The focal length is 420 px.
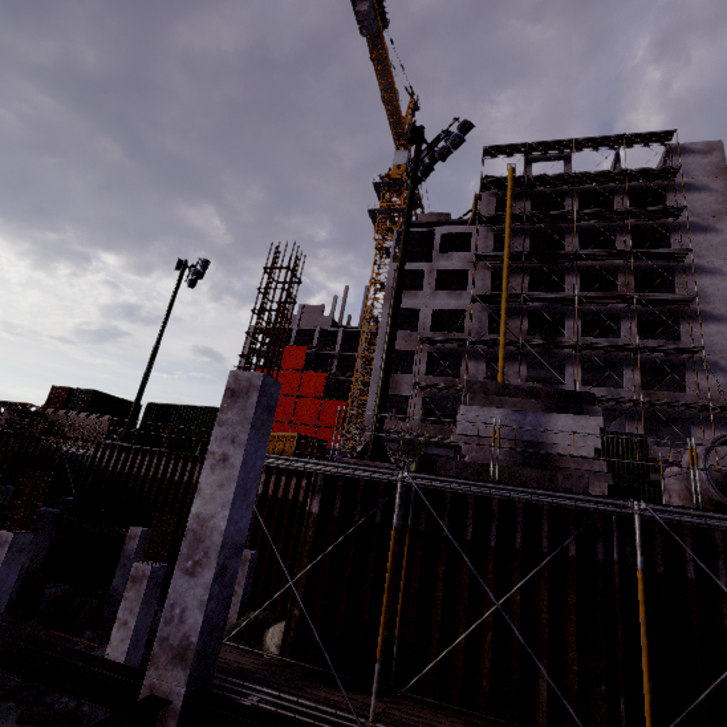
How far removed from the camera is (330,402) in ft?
201

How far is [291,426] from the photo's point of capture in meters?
61.8

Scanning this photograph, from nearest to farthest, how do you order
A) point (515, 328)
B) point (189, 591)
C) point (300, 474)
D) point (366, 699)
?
point (189, 591) < point (366, 699) < point (300, 474) < point (515, 328)

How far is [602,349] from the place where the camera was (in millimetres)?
31497

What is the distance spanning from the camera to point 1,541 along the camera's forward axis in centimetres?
1305

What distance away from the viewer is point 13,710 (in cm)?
1120

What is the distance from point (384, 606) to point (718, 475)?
30.7ft

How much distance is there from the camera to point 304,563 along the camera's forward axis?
9819mm

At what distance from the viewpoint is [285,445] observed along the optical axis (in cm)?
2113

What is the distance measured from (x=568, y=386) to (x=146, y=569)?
91.9ft

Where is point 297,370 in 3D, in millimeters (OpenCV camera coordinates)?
(-9864, 985, 64493)

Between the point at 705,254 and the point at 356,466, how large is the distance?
37504 mm

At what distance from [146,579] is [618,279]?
120ft

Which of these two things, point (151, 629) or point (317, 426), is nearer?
point (151, 629)

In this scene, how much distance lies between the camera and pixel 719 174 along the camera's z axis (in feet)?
111

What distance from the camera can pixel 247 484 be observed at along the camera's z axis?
249 inches

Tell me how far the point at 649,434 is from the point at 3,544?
43.4 m

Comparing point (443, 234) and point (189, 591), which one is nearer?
point (189, 591)

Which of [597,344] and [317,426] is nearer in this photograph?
[597,344]

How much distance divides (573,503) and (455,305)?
1212 inches

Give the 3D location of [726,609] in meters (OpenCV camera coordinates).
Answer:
(6.41, 4.33, 7.48)

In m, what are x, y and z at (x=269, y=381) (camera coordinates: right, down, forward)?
(-1.46, 0.27, 6.71)

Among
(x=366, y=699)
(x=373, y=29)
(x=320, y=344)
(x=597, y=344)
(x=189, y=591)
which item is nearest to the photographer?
(x=189, y=591)
